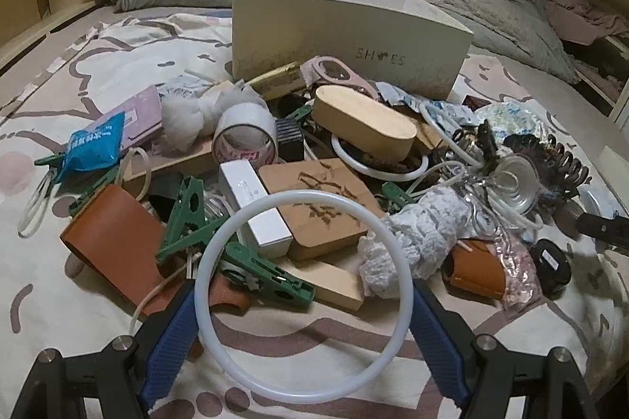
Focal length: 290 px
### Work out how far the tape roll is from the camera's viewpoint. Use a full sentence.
Measured from the camera, the tape roll is 17.8 centimeters away.

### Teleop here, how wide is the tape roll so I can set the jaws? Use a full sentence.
To grasp the tape roll, the gripper must open about 3.9 centimeters.

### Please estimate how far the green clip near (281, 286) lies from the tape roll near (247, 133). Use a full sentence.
The distance separating the green clip near (281, 286) and the tape roll near (247, 133) is roughly 9.5 centimeters.

